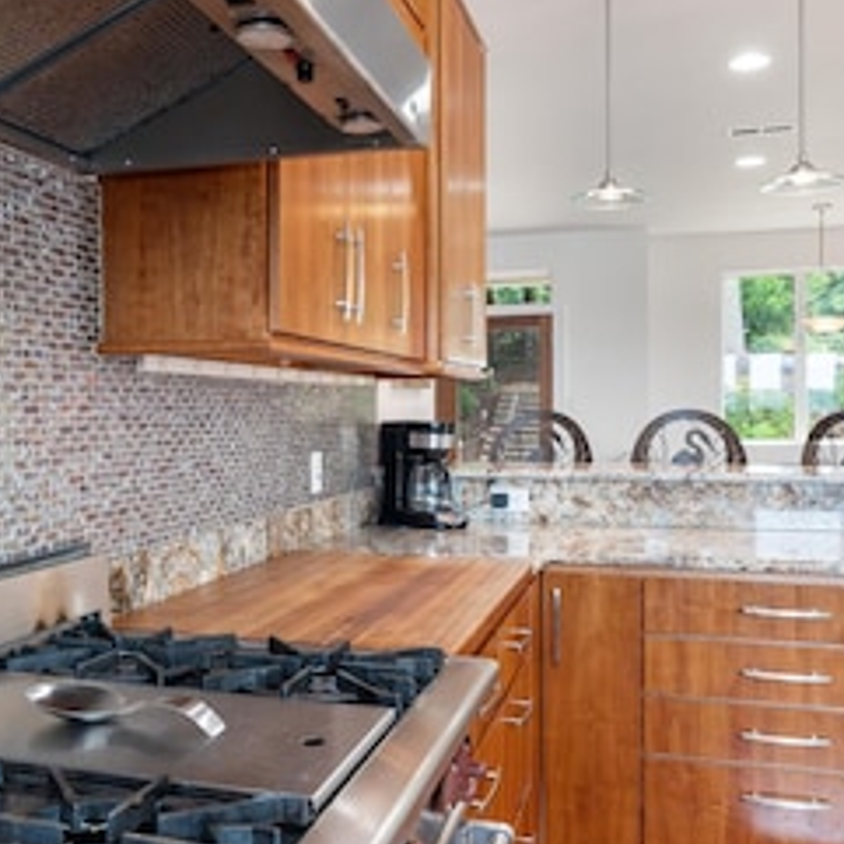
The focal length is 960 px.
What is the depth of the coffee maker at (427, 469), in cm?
320.7
